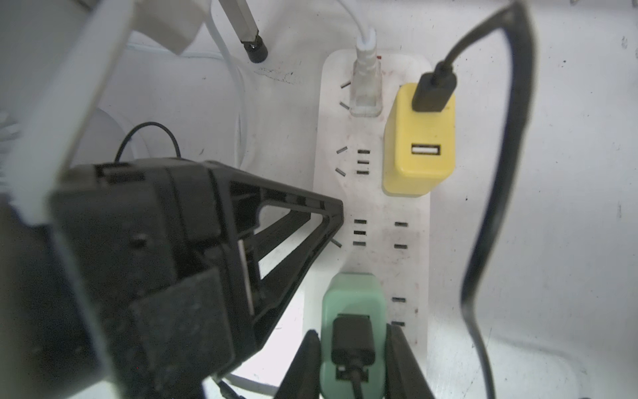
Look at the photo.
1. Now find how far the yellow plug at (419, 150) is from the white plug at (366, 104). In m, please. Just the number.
0.06
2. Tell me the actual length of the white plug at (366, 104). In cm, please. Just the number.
4
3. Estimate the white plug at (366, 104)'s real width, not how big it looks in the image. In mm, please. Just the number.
16
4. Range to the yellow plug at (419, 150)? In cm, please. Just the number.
10
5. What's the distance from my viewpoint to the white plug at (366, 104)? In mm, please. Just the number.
143
